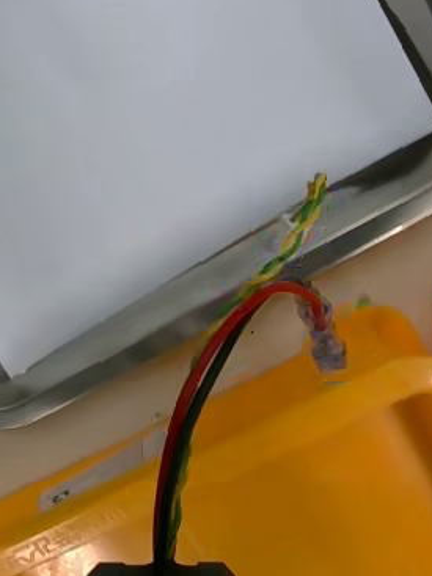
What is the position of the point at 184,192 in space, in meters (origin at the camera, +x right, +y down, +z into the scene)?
(-0.013, -0.040, 0.256)

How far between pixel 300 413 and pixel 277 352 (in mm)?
68

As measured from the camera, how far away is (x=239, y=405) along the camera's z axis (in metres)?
0.271

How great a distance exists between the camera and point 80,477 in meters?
0.274

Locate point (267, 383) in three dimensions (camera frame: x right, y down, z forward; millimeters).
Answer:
(23, 43, 279)

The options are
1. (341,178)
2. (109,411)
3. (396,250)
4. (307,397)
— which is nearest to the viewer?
(307,397)

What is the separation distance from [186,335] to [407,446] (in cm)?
13.4

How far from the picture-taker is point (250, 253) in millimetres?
255

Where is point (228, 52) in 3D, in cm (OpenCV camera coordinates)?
(0.5, -9.1, 23.8)

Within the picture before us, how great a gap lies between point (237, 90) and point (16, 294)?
12.8cm

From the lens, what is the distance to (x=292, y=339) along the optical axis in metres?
0.289

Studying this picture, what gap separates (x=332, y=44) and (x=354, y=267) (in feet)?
0.309

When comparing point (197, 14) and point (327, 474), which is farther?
point (327, 474)

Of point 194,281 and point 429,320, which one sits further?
point 429,320

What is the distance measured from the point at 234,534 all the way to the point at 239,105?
0.215 meters

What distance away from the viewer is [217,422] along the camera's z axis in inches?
10.17

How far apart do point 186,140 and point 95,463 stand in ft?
0.501

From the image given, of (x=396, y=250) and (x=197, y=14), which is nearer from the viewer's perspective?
(x=197, y=14)

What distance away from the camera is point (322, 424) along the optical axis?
0.744 ft

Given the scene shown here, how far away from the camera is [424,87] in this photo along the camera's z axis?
0.238 meters

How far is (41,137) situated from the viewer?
246 millimetres

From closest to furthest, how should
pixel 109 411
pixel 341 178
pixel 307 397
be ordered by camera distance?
pixel 307 397 < pixel 341 178 < pixel 109 411

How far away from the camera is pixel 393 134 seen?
247 millimetres
